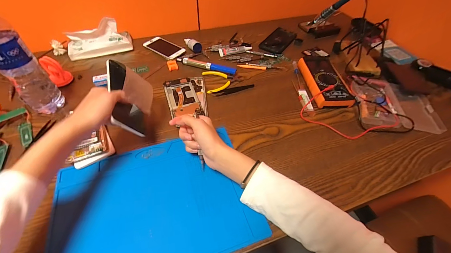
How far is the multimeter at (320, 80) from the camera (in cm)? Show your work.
Opposite edges: (311, 56), (338, 106)
Physical size across the line of sight ≈ 14.9 cm
Apparent size = √((338 − 311)² + (106 − 56)²) = 57 px
Focal length ≈ 210 px
Distance = focal length × physical size ÷ apparent size = 210 × 14.9 ÷ 57 = 54.9 cm
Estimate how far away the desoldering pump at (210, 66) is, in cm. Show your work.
Opposite edges: (176, 59), (235, 72)
Physical size across the line of sight ≈ 17.1 cm
Apparent size = √((235 − 176)² + (72 − 59)²) = 60 px
Distance = focal length × physical size ÷ apparent size = 210 × 17.1 ÷ 60 = 59.9 cm
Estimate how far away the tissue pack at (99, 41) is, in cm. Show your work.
Opposite edges: (67, 45), (129, 34)
Physical size across the line of sight ≈ 18.6 cm
Apparent size = √((129 − 67)² + (45 − 34)²) = 63 px
Distance = focal length × physical size ÷ apparent size = 210 × 18.6 ÷ 63 = 62.0 cm
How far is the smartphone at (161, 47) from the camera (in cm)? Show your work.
Opposite edges: (147, 40), (180, 55)
Physical size across the line of sight ≈ 11.2 cm
Apparent size = √((180 − 147)² + (55 − 40)²) = 36 px
Distance = focal length × physical size ÷ apparent size = 210 × 11.2 ÷ 36 = 65.3 cm
